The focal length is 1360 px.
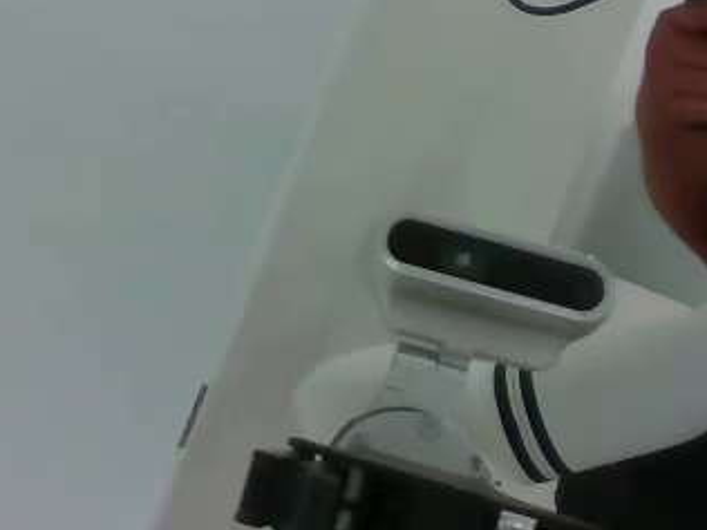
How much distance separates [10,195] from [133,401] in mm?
147

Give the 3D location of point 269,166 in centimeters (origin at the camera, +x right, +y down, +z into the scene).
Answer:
(-5.2, -6.1, 84.4)

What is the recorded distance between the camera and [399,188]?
1.857 m

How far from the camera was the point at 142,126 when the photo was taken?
831 mm

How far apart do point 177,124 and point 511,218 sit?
1.182 m

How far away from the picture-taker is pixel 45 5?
32.35 inches

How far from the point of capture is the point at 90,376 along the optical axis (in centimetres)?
83.1

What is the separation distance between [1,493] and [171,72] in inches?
10.88

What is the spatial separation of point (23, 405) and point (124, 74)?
0.211m

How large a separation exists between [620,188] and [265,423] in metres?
1.309

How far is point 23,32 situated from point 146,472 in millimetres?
280

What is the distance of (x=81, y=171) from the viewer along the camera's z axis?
0.827 meters

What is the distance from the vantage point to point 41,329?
827 mm

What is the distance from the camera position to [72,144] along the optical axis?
0.826 m

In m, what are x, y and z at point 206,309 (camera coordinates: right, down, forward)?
(-0.091, 0.028, 0.841)

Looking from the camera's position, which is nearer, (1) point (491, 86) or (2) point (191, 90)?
(2) point (191, 90)

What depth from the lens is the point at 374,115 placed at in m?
1.820

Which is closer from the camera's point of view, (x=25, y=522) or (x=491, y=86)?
(x=25, y=522)

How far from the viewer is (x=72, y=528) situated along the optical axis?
832mm

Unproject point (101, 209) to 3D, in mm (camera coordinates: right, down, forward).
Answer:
(-154, -34, 829)
